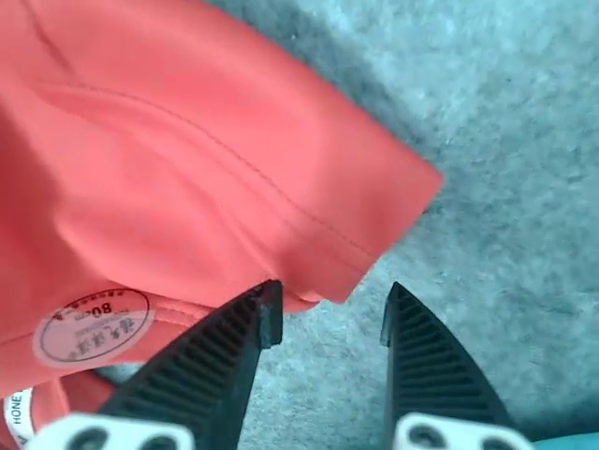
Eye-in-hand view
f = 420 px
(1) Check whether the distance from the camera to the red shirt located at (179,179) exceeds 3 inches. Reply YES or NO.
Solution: YES
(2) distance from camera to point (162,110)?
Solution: 11.8 centimetres, roughly.
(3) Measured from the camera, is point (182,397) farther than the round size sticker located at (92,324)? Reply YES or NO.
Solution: NO
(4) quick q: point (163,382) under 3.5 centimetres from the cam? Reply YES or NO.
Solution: NO
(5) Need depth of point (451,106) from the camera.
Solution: Looks like 11.4 centimetres.
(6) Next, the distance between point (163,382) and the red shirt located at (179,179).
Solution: Best guess: 6.4 centimetres.
